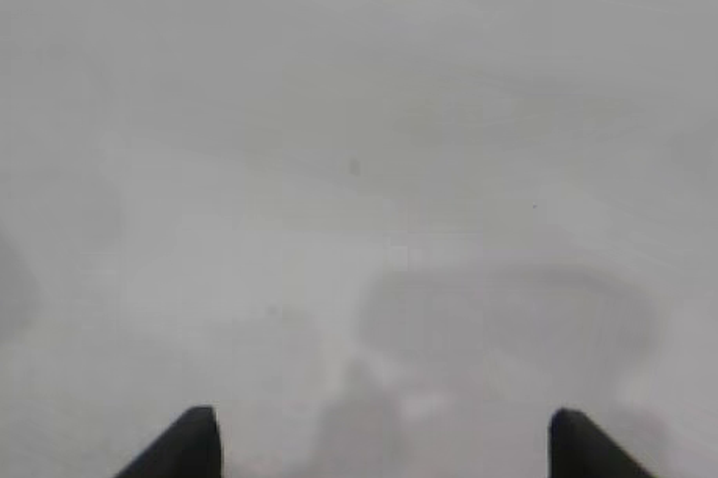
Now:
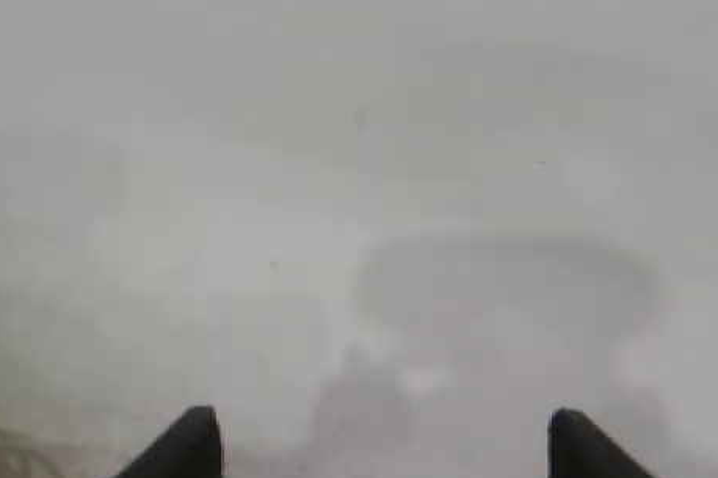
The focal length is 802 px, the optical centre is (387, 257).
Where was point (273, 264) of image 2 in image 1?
[272, 288]
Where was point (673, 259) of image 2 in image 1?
[668, 280]
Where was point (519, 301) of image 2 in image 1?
[516, 323]
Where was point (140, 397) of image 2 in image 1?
[139, 422]
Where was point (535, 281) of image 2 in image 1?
[531, 303]
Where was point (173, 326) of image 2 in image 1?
[172, 351]
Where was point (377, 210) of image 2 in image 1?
[374, 234]
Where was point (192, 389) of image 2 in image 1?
hidden
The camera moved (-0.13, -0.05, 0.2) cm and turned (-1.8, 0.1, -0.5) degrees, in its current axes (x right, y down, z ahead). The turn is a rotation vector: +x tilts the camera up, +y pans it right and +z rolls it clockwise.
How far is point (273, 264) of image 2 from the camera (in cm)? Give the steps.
Same point in image 1: (272, 288)
Lens distortion: small
Without the rotation = (272, 288) rotated by (1.8, -0.1, 0.5) degrees = (270, 262)
Shift in x = 270 - 273 = -3 px, too small to triangulate
Depth ≈ 23.1 cm
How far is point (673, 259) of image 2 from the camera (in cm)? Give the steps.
Same point in image 1: (668, 280)
Lens distortion: small
Without the rotation = (668, 280) rotated by (1.8, -0.1, 0.5) degrees = (666, 257)
Shift in x = 666 - 673 = -7 px, too small to triangulate
Depth ≈ 21.5 cm
